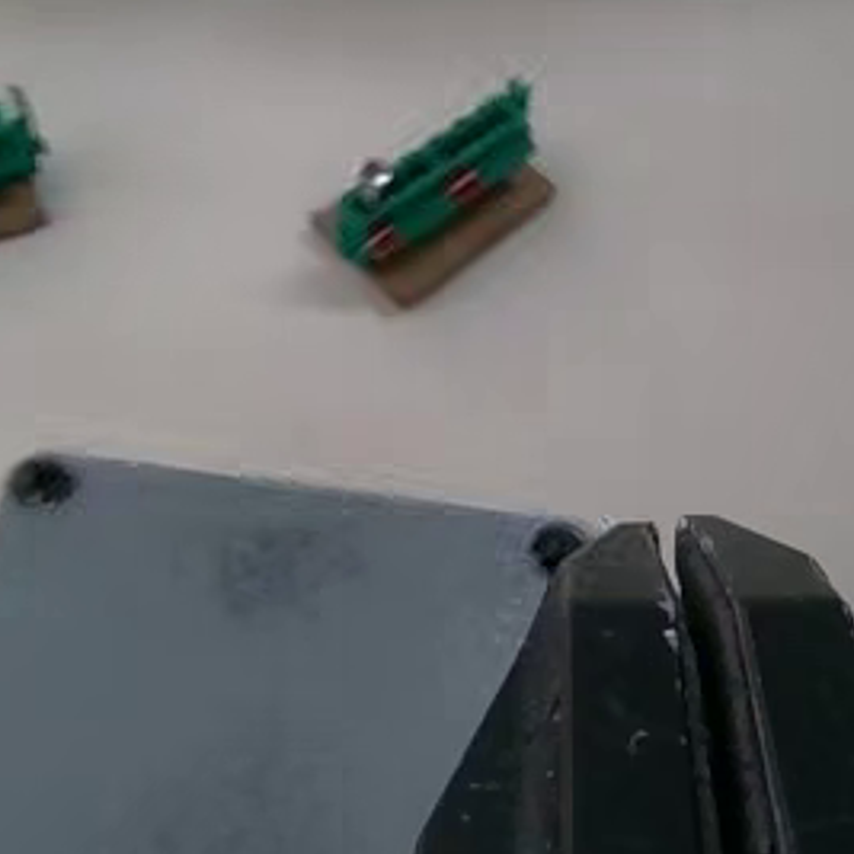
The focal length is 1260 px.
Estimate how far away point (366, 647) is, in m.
0.13
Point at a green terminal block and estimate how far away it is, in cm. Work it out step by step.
Location: (407, 199)
Edges: (420, 145), (459, 215)
Span in the image = √((459 − 420)² + (215 − 145)²) = 80 px
Physical span ≈ 1.4 cm
Depth = focal length × physical span ÷ span in the image = 1260 × 1.4 ÷ 80 = 22.1 cm
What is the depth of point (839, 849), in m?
0.06
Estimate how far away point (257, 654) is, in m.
0.13
